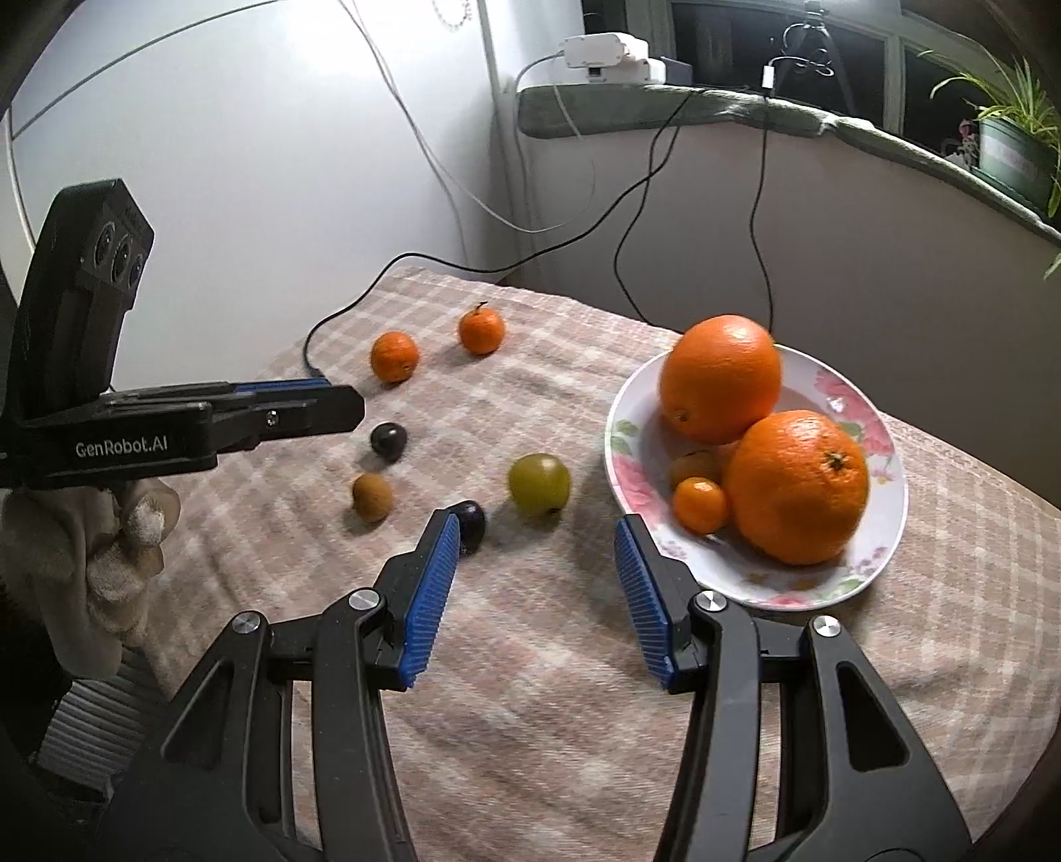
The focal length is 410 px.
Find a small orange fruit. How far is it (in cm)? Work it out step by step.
Position in the image: (396, 354)
Edges: (382, 381), (405, 334)
Apparent span = sqrt((405 - 382)^2 + (381 - 334)^2) = 52 px
Actual span: about 4.0 cm
Depth = focal length * actual span / apparent span = 410 * 4.0 / 52 = 31.5 cm
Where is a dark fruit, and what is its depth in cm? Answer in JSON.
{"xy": [469, 513], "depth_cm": 20.1}
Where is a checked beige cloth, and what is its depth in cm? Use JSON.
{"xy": [536, 743], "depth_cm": 13.1}
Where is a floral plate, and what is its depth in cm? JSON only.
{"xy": [642, 447], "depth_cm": 21.1}
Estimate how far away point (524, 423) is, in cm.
26.4
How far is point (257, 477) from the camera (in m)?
0.25
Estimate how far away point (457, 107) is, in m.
0.45
